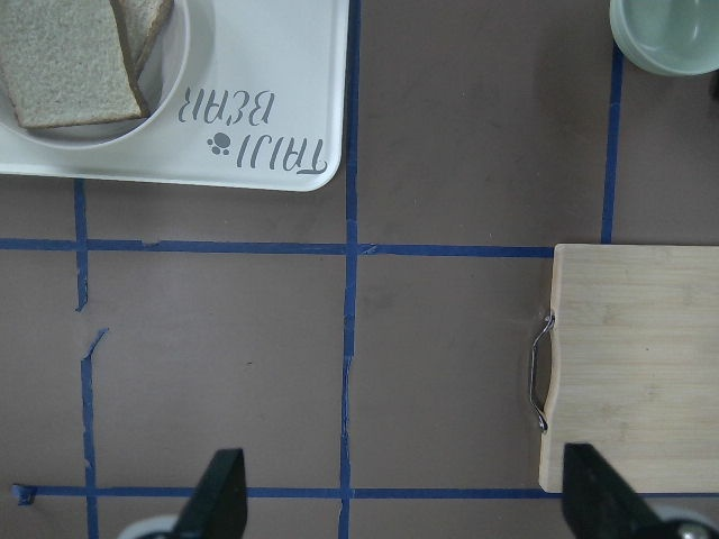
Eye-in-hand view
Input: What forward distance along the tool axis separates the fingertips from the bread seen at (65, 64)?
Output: 280mm
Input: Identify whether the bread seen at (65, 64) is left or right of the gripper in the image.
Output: Left
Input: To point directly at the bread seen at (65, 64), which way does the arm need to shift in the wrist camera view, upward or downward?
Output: Up
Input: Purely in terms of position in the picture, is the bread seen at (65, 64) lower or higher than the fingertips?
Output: Higher
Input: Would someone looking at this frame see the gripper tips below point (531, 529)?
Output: No
